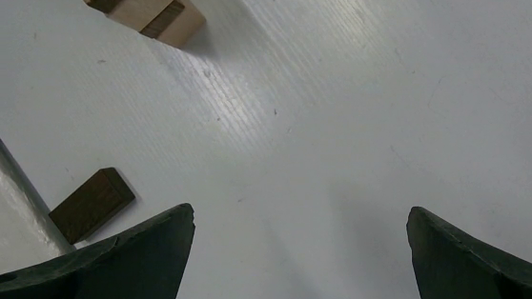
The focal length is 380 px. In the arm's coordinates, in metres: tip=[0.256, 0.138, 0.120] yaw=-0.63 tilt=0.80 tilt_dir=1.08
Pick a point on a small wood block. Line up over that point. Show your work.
Small wood block: at (98, 200)
Spot straight below the gripper: (330, 179)
Offset right in the image: about -0.169 m
Offset up in the image: about -0.016 m
Image right, in the arm's axes = (cos(yaw), sin(yaw)) = (cos(-0.63), sin(-0.63)) = (0.808, -0.589)
Image up, in the arm's axes = (-sin(yaw), cos(yaw)) = (0.589, 0.808)
Move = offset right * image right + offset up * image up = -0.169 * (0.808, -0.589) + (-0.016) * (0.589, 0.808) = (-0.146, 0.087) m
Goal = tip + move = (0.256, 0.138) + (-0.146, 0.087) = (0.110, 0.225) m
Distance to move = sqrt((-0.146)^2 + 0.087^2) = 0.170 m
Lined up before the move (within 0.02 m)? 0.170 >= 0.02, so no
